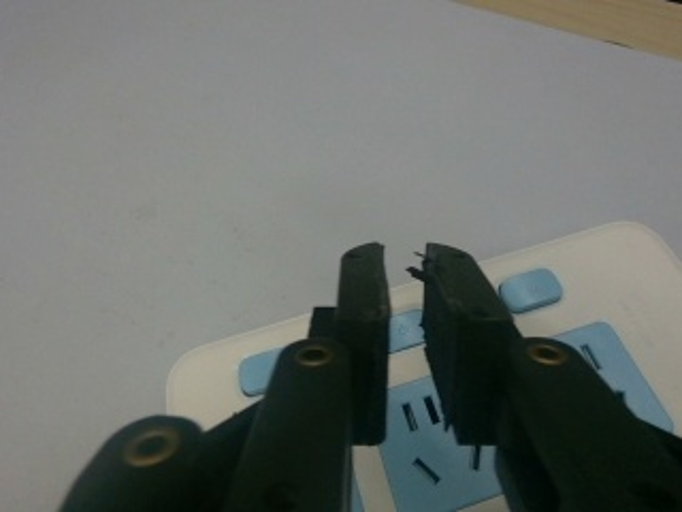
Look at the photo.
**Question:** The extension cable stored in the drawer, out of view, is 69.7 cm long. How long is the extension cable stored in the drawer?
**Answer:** 69.7 cm

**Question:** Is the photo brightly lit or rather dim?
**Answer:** Rather dim

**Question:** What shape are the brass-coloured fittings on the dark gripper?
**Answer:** Round, like rings

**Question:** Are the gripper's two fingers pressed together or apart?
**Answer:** The two fingers are apart, with a gap between them.

**Question:** Determine the additional camera distance of the spot at pixel <99, 216> over the spot at pixel <668, 240>. Give it in cm. Format: JSON
**Answer:** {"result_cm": 4.6}

**Question:** Work out which of the spot at pixel <133, 291> and the spot at pixel <661, 318> is closer to the camera. Format: JSON
**Answer:** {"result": "spot at pixel <661, 318>"}

**Question:** Depth reading at the spot at pixel <376, 173>? Give it in cm. Format: JSON
**Answer:** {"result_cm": 21.7}

**Question:** the depth at the power strip near <646, 321>? Give it in cm. Format: JSON
**Answer:** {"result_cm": 13.2}

